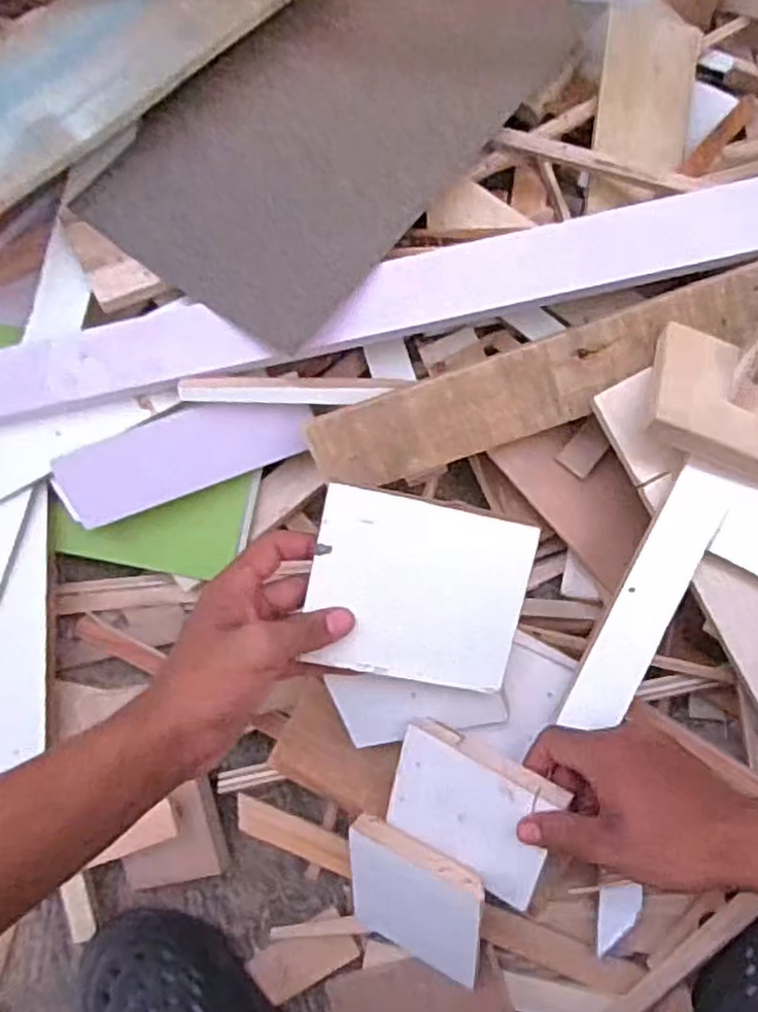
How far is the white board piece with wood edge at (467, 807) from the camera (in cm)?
47.1
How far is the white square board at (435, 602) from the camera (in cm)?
42.9
